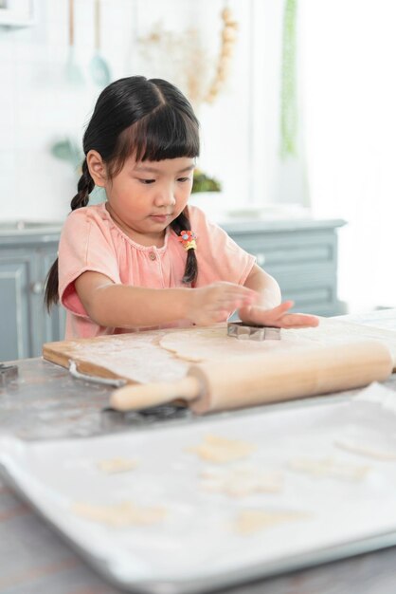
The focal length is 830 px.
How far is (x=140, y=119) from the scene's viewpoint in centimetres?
151

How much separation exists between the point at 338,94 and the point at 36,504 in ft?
11.0

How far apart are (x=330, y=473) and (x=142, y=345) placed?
0.54 m

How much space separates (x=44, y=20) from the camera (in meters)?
3.37

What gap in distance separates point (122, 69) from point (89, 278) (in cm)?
232

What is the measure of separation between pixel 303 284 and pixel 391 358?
235 cm

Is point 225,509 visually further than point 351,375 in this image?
No

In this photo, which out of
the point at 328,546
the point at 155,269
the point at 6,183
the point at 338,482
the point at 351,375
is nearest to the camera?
the point at 328,546

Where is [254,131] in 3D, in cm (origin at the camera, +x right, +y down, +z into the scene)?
(27, -80, 401)

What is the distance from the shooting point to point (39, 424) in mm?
865

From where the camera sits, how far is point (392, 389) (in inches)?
41.0

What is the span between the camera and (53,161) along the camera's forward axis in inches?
135

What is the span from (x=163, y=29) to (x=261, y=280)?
230cm

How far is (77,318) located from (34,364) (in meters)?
0.44

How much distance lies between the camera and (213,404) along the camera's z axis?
882mm

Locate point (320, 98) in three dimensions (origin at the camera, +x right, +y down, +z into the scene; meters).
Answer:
(0.56, -0.91, 3.81)

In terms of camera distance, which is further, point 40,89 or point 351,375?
point 40,89

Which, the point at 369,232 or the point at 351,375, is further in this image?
the point at 369,232

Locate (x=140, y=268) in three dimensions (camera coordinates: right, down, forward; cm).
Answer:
(-11, -6, 163)

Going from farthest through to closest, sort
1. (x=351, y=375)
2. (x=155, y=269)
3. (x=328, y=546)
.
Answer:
1. (x=155, y=269)
2. (x=351, y=375)
3. (x=328, y=546)

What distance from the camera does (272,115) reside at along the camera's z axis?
4051 mm

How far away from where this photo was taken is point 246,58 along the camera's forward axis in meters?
3.96

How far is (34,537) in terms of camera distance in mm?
630
